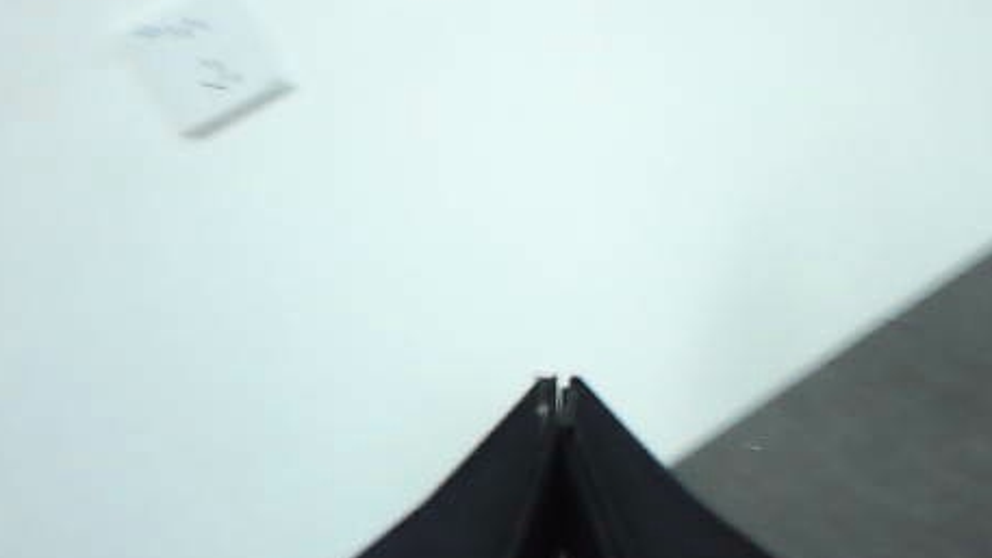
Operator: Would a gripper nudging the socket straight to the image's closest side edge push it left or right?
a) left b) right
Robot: a
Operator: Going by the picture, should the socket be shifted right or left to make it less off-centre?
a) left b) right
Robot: b
